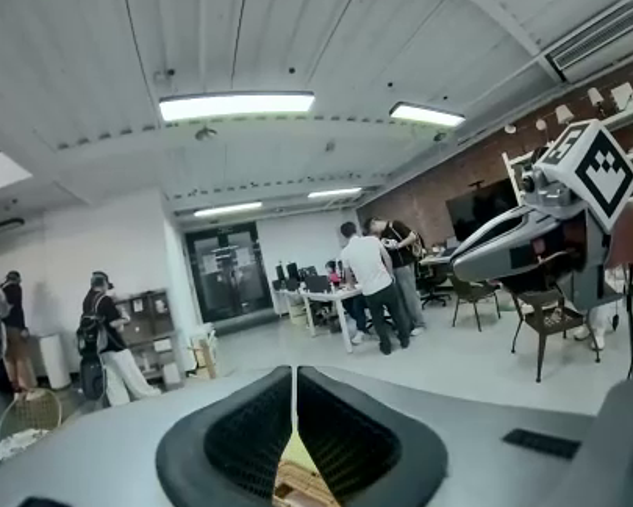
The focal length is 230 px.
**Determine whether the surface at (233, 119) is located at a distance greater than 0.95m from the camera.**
Yes.

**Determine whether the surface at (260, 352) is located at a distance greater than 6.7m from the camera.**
No.

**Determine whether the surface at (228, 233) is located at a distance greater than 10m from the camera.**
No.

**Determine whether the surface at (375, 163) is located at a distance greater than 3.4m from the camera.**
Yes.

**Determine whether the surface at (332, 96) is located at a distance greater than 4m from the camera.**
No.

